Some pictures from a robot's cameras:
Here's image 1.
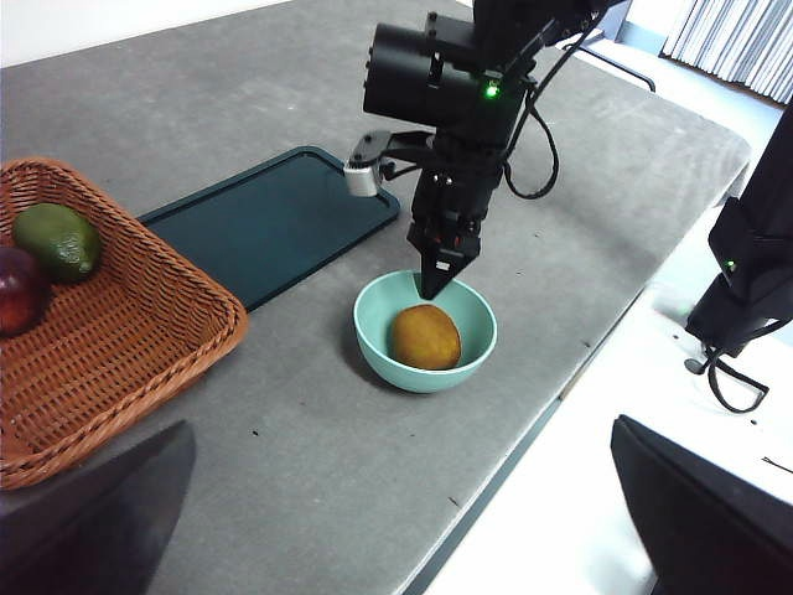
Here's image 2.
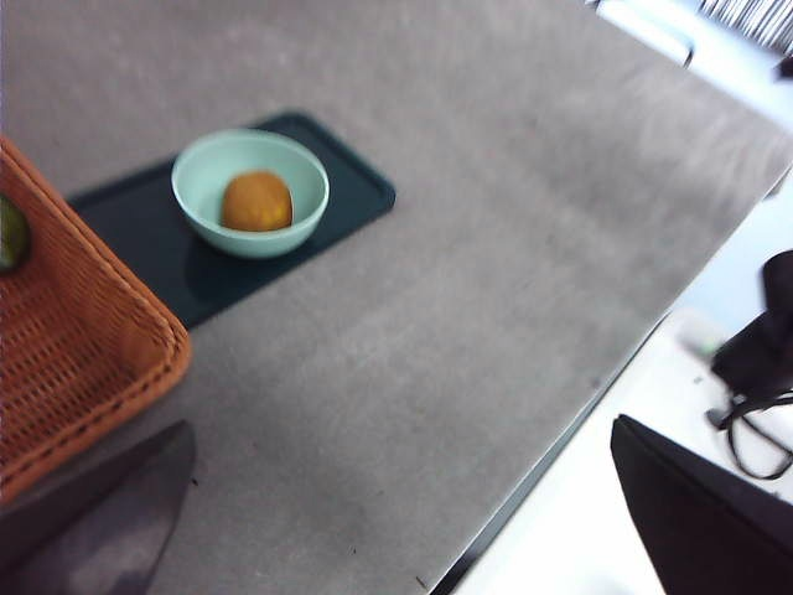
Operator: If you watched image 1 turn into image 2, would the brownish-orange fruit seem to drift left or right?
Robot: Left.
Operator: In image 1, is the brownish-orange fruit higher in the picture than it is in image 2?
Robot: No.
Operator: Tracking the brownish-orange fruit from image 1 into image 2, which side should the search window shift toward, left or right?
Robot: Left.
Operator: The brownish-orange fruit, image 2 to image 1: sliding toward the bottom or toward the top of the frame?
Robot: Toward the bottom.
